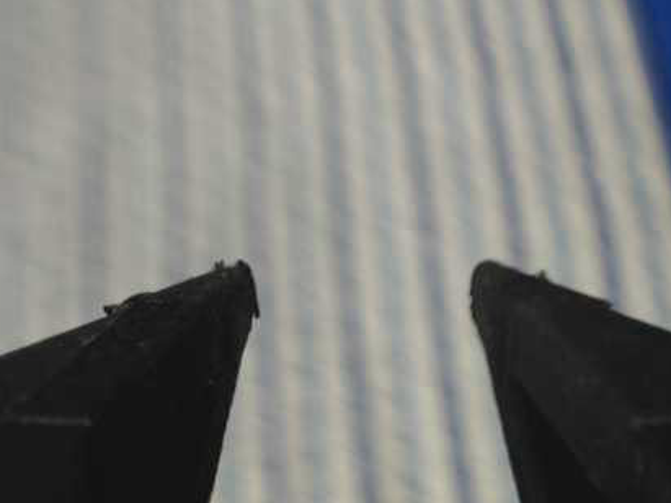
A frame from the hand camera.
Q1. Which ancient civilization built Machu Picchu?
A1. The Inca

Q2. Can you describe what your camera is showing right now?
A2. Two black gripper fingers are held apart in front of a blurry, pale surface with bluish-grey stripes, with a patch of bright blue at the upper right.

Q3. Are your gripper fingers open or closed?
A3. Open

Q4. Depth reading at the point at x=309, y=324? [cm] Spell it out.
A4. Thirty-three centimetres

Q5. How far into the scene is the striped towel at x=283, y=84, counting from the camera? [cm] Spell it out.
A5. Thirty-seven centimetres

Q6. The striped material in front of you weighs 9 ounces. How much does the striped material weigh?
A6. 9 ounces

